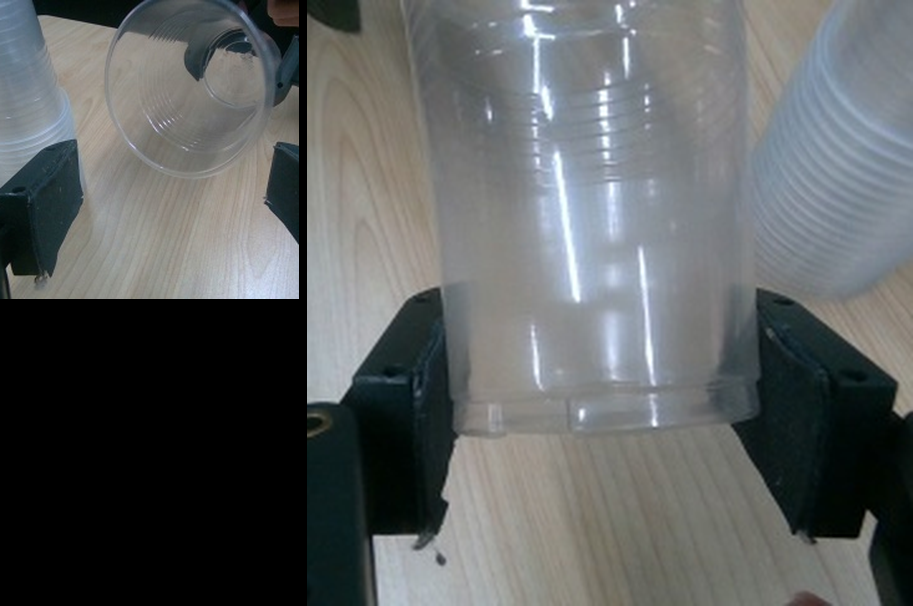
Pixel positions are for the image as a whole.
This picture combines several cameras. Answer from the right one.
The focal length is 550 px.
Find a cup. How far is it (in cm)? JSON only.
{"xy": [593, 213], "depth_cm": 7.8}
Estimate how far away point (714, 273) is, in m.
0.082
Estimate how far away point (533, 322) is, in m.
0.080
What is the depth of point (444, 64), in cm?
8.2
